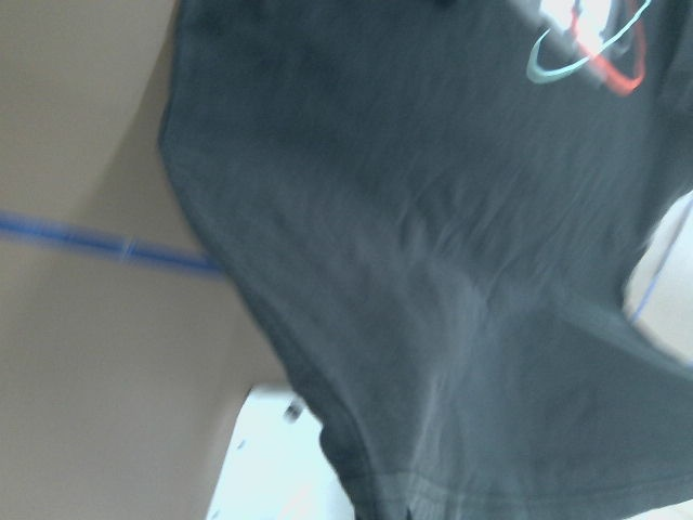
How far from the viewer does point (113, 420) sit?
32.6cm

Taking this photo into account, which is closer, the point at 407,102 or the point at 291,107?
the point at 291,107

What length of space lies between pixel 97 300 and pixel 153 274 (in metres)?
0.034

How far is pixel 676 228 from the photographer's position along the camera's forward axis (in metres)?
0.612

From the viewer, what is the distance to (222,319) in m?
0.339

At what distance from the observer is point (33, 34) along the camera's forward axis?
236 mm

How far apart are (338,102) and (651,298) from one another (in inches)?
20.71

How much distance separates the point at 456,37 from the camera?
1.095ft

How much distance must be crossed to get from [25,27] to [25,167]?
2.60 inches

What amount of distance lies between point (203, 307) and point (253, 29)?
0.172m

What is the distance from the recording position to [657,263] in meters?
0.617

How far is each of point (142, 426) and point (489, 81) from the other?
338 millimetres

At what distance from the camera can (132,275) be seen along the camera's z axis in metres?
0.300

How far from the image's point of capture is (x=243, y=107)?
0.290 metres

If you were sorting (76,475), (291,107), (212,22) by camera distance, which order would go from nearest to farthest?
1. (212,22)
2. (291,107)
3. (76,475)

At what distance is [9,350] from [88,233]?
3.12 inches

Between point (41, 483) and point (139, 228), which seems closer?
point (139, 228)

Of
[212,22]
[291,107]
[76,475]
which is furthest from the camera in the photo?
[76,475]

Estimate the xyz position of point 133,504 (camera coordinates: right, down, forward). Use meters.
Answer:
(-0.151, 0.171, 0.355)

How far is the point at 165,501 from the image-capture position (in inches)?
14.47

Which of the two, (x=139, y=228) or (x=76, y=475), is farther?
(x=76, y=475)

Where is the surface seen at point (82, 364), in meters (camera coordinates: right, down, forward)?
(-0.160, 0.061, 0.304)

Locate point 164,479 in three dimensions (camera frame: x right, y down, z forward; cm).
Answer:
(-13.1, 15.5, 36.1)
